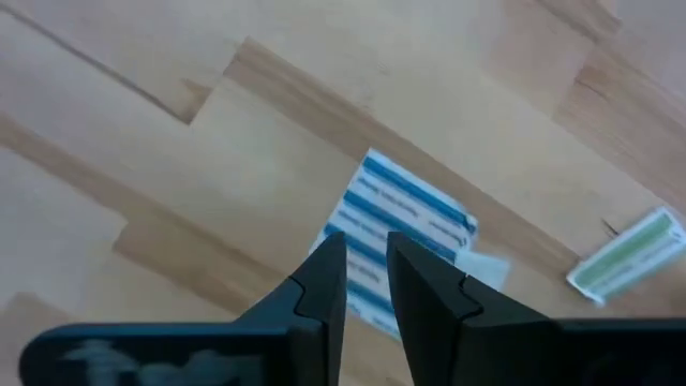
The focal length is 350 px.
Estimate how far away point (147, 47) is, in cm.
13.6
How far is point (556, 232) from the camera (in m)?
0.154
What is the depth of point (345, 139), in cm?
14.4
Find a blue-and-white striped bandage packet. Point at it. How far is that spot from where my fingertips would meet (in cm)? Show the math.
Where the fingertips would meet: pixel (375, 252), depth ≈ 10.9 cm
Blue-and-white striped bandage packet: pixel (389, 203), depth ≈ 14.7 cm
Ahead = object depth − fingertip depth = 14.7 − 10.9 = 3.8 cm
Right of the fingertips ≈ 0.9 cm
Down from the fingertips ≈ -1.4 cm
Total distance = √(ahead² + right² + down²) = √(3.8² + 0.9² + (-1.4)²) = 4.1 cm
